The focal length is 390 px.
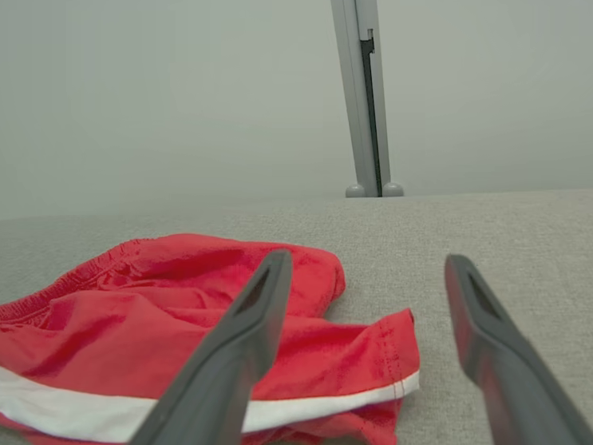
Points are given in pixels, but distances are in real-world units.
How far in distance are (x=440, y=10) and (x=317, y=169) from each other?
32.8 centimetres

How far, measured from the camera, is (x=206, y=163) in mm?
805

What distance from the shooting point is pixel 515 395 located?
60 mm

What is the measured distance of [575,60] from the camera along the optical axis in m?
0.507

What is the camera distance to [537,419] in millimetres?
55

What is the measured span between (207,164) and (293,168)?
0.171 meters

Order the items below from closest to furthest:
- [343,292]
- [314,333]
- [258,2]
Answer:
1. [314,333]
2. [343,292]
3. [258,2]

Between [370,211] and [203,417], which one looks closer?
[203,417]

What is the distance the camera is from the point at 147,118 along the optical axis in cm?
79.2

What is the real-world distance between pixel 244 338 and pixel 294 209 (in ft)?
1.179

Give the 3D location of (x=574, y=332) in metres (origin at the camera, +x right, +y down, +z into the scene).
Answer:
(0.169, 0.067, 0.208)

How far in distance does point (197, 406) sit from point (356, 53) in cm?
63.5

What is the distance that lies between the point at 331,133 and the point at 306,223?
1.105 ft

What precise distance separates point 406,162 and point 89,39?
1.910ft

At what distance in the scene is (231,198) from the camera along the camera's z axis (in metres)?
0.831

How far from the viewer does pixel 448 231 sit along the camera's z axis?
1.085ft

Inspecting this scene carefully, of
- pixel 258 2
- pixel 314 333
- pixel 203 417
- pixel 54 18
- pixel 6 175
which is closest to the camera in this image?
pixel 203 417

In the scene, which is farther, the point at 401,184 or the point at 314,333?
the point at 401,184

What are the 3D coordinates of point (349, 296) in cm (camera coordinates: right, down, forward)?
(3.8, 5.3, 28.0)

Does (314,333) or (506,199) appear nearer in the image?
(314,333)

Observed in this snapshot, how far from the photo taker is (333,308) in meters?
0.273

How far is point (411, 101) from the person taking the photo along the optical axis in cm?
61.9

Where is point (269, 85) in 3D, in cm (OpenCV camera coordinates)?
(-4.2, -22.9, 68.2)
